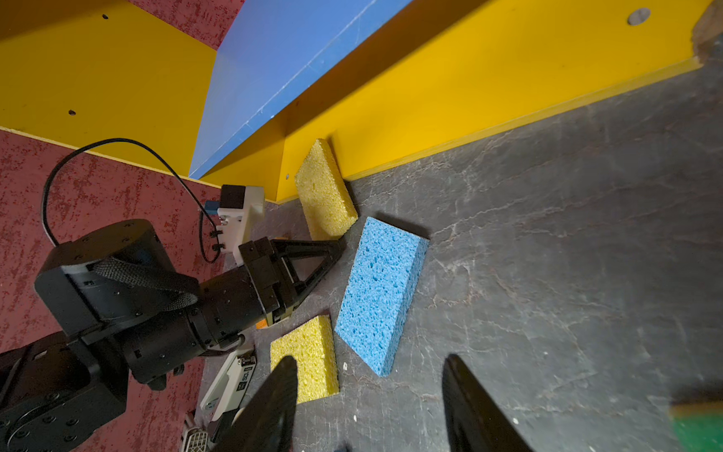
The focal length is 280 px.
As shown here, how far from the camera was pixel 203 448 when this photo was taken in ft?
1.732

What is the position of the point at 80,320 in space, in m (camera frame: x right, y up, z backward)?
(-0.202, -0.063, -0.207)

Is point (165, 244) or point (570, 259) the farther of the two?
point (165, 244)

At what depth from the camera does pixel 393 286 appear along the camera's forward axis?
257mm

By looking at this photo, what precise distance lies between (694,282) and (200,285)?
341mm

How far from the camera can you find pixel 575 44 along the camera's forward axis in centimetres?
18.0

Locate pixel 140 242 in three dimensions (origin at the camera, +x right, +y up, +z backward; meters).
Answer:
(-0.165, -0.011, -0.213)

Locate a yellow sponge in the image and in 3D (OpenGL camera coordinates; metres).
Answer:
(325, 189), at (-0.045, 0.043, -0.351)

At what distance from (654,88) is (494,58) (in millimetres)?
104

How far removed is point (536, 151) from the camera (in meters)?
0.200

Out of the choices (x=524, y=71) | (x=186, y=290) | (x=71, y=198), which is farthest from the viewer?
(x=71, y=198)

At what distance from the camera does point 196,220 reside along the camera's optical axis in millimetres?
691

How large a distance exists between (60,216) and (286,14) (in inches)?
24.33

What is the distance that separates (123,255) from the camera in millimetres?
204

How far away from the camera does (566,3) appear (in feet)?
0.616

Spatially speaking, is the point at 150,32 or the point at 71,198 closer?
the point at 150,32

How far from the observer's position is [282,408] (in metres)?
0.083

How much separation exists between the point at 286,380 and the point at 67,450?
24.4 cm
